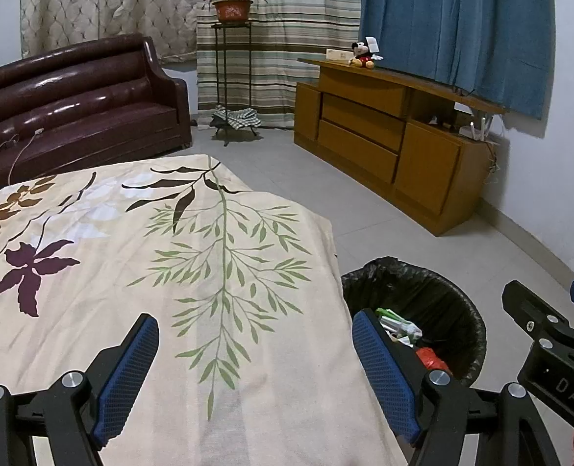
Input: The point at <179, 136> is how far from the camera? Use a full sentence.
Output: The point at <179, 136> sits 203.7 cm from the camera.
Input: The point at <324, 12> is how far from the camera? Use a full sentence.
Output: The point at <324, 12> sits 189.4 cm from the camera.
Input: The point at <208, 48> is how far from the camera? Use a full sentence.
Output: The point at <208, 48> sits 216.0 cm from the camera.
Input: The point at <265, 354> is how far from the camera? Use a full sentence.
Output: The point at <265, 354> sits 20.9 cm from the camera.
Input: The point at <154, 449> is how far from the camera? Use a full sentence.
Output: The point at <154, 449> sits 14.0 cm from the camera.
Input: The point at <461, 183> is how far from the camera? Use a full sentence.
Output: The point at <461, 183> sits 125.7 cm from the camera.
